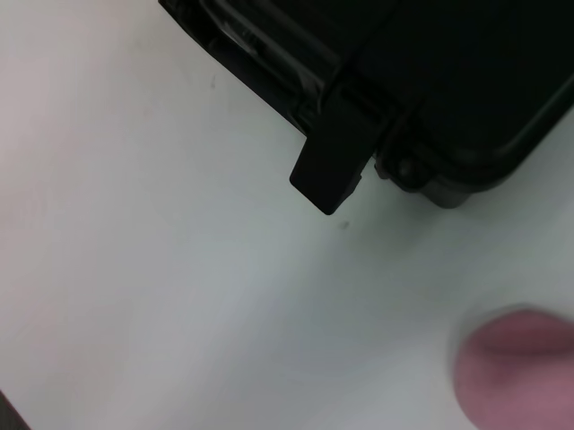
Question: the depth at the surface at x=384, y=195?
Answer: about 12.1 in

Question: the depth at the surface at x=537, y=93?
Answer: about 7.5 in

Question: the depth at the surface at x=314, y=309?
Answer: about 12.1 in

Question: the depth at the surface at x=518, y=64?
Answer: about 7.5 in

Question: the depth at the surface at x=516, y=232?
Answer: about 11.5 in

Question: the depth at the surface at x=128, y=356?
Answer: about 13.0 in

